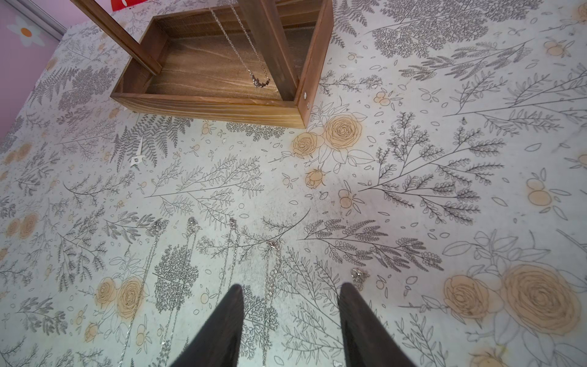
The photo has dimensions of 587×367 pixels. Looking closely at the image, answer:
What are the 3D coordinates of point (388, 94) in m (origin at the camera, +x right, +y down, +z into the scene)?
(0.099, -0.081, 0.205)

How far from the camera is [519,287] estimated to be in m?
0.14

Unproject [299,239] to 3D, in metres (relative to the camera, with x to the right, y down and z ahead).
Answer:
(0.009, 0.049, 0.186)

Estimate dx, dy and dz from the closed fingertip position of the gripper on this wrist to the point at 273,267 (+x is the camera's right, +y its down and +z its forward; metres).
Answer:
(-0.016, 0.022, 0.090)

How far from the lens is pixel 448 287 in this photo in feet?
0.48

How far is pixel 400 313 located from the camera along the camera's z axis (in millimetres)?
149

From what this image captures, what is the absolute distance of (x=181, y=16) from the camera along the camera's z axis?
1.012 ft

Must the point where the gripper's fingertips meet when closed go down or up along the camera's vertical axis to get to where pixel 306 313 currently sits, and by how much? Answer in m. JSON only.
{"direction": "down", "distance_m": 0.050}

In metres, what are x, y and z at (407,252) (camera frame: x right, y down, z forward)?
(0.091, 0.052, 0.160)

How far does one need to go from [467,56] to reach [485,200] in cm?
13.2

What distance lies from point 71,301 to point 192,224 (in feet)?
0.56

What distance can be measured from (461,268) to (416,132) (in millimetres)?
108

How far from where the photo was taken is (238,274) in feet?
0.63

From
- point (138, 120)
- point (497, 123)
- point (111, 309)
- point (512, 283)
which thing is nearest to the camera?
point (512, 283)

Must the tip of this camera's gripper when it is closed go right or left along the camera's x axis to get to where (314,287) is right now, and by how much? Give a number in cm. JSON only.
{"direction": "right", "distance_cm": 1.9}

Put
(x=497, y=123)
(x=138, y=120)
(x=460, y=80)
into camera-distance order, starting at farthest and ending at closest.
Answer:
(x=138, y=120) → (x=460, y=80) → (x=497, y=123)

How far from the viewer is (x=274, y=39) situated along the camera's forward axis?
0.539 ft

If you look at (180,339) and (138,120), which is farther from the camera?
(138,120)

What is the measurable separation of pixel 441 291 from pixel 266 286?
13.5 cm

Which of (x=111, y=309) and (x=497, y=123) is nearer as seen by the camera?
(x=497, y=123)

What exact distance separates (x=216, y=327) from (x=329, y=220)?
13.0cm

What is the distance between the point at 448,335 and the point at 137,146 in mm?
385

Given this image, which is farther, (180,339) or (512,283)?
(180,339)

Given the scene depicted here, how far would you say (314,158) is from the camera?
0.678ft

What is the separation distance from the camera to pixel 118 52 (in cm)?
38.9

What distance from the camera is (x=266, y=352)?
0.17 m

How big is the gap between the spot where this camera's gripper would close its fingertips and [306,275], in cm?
8.5
